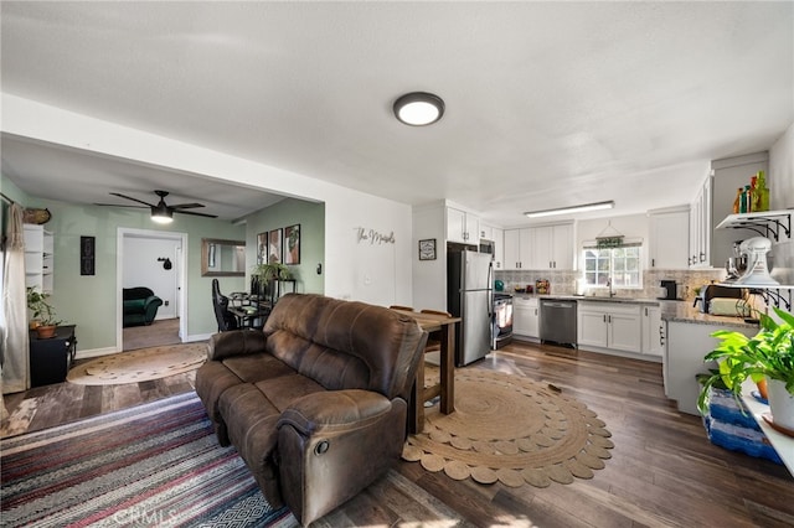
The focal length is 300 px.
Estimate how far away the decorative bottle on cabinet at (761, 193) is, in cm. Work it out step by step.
Opposite edges: (760, 170), (760, 211)
True size ≈ 28.9 cm
Size in the image = 211 − 170 = 41 px
Depth = focal length × true size / size in the image = 300 × 28.9 / 41 = 211.5 cm
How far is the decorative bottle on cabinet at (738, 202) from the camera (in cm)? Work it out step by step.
Opposite edges: (739, 187), (736, 213)
True size ≈ 19.8 cm
Size in the image = √((739 − 736)² + (213 − 187)²) = 26 px
Depth = focal length × true size / size in the image = 300 × 19.8 / 26 = 228.5 cm
